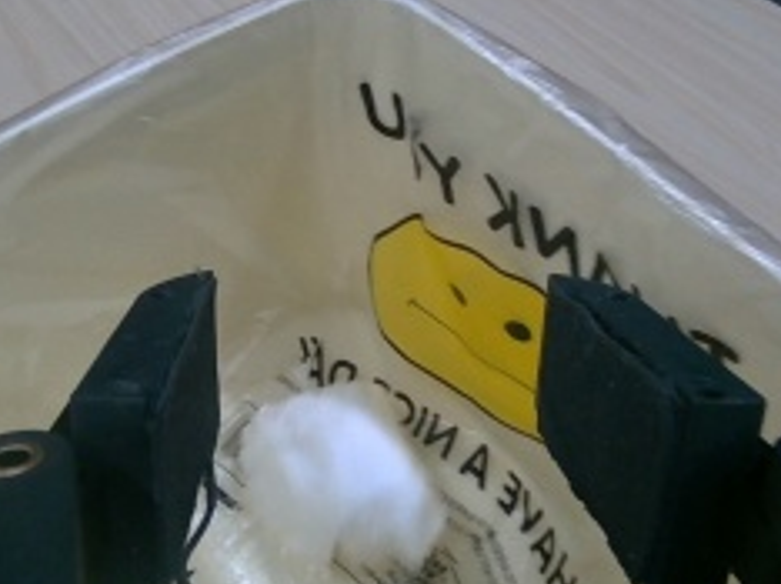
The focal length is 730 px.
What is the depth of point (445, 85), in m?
0.173
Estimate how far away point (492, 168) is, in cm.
17.4
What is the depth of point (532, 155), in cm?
16.2
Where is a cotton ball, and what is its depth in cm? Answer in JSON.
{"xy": [345, 478], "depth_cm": 23.7}
